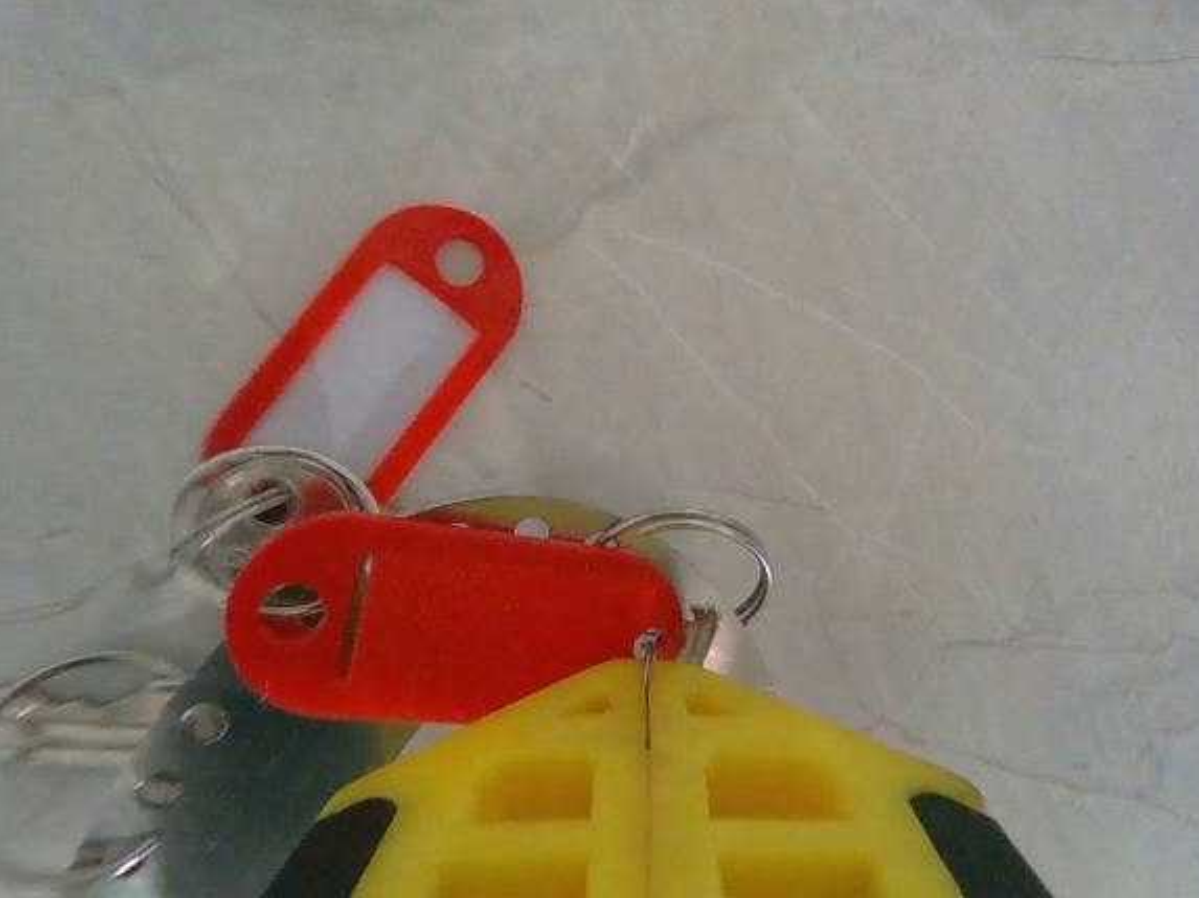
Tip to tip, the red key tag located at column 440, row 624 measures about 52 millimetres.
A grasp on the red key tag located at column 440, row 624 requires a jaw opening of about 22 millimetres.
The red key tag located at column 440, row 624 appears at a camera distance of 93 millimetres.
